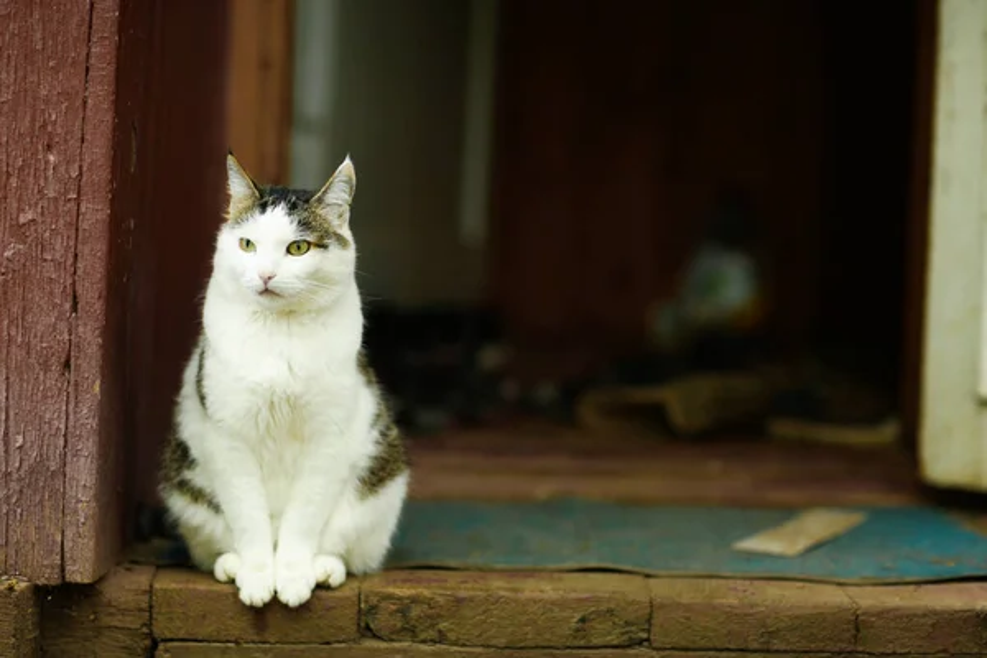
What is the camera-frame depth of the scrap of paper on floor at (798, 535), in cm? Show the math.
Edge pixels: (731, 546), (867, 515)
Real span across the view ~ 37.5 cm
Span in the image = sqrt((867 - 731)**2 + (546 - 515)**2) = 139 px
Focal length ~ 1160 px
Depth = focal length * real span / span in the image = 1160 * 37.5 / 139 = 312.9 cm
